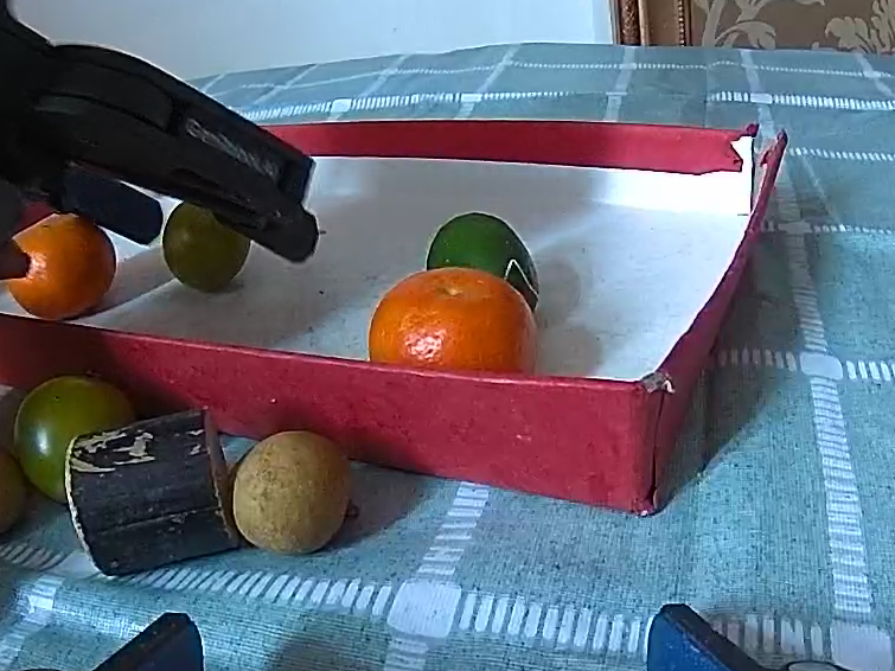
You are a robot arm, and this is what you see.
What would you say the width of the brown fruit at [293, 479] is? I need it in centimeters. 2.6 centimeters
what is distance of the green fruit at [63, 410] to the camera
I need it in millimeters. 219 millimeters
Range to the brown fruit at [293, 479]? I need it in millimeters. 192 millimeters
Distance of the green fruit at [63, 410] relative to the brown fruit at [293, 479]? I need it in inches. 2.9 inches
